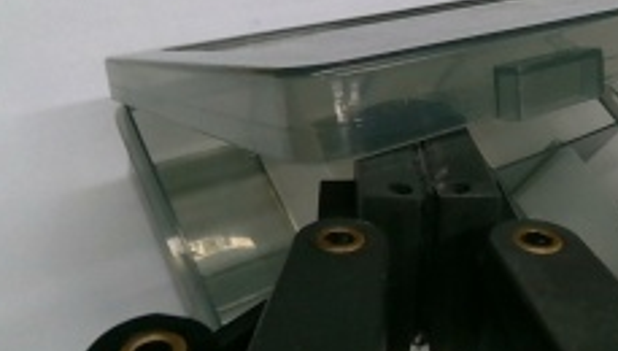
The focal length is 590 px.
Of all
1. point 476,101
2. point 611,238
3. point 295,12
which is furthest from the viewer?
point 295,12

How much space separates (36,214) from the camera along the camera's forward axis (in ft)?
0.662

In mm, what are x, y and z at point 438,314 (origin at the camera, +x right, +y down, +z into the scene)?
(19, 20, 84)

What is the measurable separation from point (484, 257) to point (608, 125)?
18.9 cm

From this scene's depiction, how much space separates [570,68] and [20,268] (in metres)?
0.171

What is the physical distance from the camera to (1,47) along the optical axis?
0.766 ft

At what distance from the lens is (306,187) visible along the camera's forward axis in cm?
22.3

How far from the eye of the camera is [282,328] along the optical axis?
61 mm

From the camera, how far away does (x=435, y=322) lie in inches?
3.34

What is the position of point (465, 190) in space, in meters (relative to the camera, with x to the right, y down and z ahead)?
(0.023, 0.002, 0.083)

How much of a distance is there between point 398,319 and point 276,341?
0.030 metres

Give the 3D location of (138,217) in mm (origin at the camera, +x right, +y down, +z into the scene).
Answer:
(-58, 14, 209)

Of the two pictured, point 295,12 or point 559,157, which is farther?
point 295,12

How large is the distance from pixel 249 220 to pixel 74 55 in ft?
0.322

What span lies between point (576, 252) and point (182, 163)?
0.173m

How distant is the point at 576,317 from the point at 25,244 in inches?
7.08

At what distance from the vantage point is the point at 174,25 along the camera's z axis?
26.1 cm

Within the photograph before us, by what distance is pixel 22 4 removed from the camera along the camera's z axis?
0.247 m

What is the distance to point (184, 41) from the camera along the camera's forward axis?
0.843ft

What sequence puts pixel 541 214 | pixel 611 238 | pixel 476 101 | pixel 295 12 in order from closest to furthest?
pixel 476 101 → pixel 611 238 → pixel 541 214 → pixel 295 12

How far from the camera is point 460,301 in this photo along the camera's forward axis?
0.083m

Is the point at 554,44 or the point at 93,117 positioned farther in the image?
the point at 93,117

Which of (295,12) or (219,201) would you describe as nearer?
(219,201)
